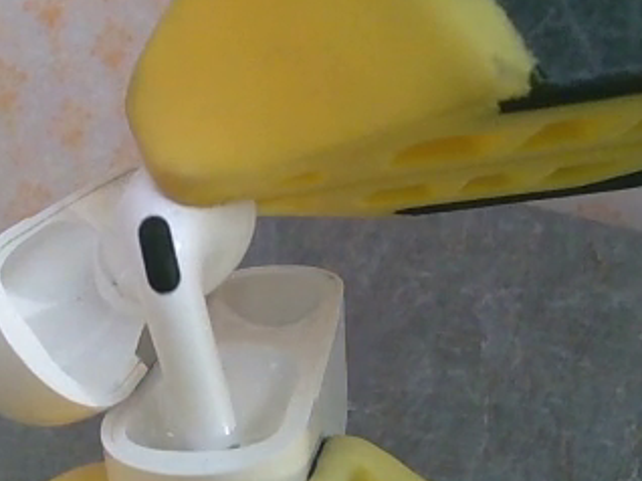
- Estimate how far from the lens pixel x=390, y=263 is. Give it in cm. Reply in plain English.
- From the lens, pixel x=390, y=263 is about 71.3 cm away.
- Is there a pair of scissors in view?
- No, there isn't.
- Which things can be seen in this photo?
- A white earbud, an open white case, yellow gripper fingers, a grey surface and a pale surface with orange patterns.
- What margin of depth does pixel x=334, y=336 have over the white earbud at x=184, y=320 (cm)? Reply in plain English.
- How much farther pixel x=334, y=336 is than the white earbud at x=184, y=320 from the camera: 2.3 cm.
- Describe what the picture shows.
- A yellow padded gripper finger is up against a white earbud whose stem is in an open white case, with a grey surface behind.
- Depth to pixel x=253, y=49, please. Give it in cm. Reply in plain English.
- The distance between the lens and pixel x=253, y=49 is 7.2 cm.
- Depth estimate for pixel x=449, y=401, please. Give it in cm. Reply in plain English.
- The camera sees pixel x=449, y=401 at a depth of 56.0 cm.
